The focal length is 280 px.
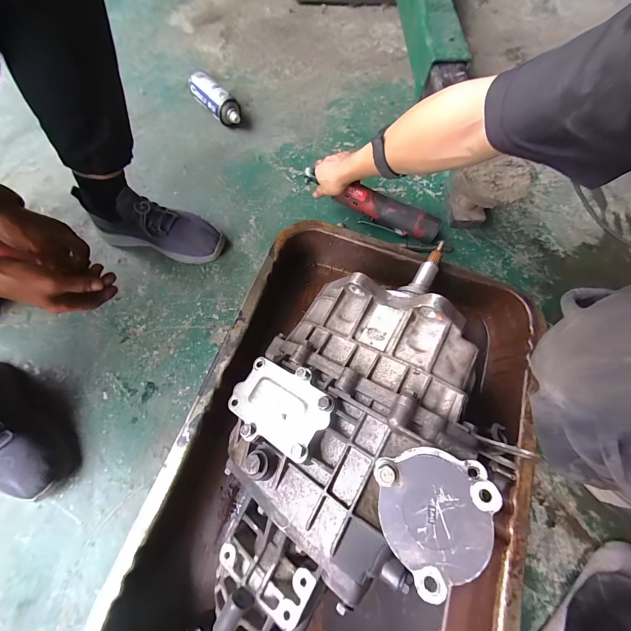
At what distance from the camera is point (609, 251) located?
58.4 centimetres

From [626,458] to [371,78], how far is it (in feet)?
3.170

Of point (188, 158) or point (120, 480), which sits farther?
point (188, 158)

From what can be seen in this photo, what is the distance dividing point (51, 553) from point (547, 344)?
68.0 cm

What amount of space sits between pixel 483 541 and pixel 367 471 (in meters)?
0.108

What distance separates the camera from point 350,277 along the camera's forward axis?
36.9 cm

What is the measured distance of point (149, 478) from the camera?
442mm

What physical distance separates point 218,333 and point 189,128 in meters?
0.534

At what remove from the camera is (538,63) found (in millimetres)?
216

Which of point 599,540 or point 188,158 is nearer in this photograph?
point 599,540

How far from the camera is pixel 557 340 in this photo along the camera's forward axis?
20.2 cm

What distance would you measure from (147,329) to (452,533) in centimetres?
54.2

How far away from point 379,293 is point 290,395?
0.168 m

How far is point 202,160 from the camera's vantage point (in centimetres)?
67.9

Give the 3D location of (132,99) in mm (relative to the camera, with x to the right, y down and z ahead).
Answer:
(-466, -552, 717)

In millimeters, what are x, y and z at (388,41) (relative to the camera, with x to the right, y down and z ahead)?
(218, -816, 837)

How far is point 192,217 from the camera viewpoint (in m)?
0.561

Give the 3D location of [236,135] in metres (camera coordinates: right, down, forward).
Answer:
(-0.194, -0.445, 0.694)

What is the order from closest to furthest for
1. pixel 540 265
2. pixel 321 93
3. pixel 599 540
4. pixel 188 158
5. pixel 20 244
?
pixel 20 244 < pixel 599 540 < pixel 540 265 < pixel 188 158 < pixel 321 93

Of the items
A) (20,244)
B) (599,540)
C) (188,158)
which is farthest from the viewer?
(188,158)

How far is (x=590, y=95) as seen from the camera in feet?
0.619

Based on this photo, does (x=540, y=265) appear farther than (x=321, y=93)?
No

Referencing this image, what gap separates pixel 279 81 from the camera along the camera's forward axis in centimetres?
77.7
